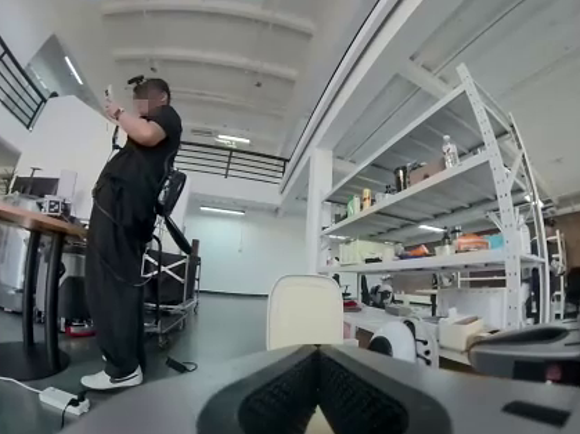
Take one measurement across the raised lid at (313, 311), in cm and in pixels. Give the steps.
Physical size: about 17.8 cm
Opposite edges: (267, 313), (342, 310)
Apparent size = sqrt((342 - 267)^2 + (313 - 310)^2) = 75 px
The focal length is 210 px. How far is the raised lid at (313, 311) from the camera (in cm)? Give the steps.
Depth = focal length * physical size / apparent size = 210 * 17.8 / 75 = 49.8 cm
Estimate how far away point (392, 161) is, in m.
1.470
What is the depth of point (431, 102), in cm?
183.7
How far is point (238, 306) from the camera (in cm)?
330.5
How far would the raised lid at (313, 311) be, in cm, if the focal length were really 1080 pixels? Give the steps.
Depth = focal length * physical size / apparent size = 1080 * 17.8 / 75 = 256.3 cm
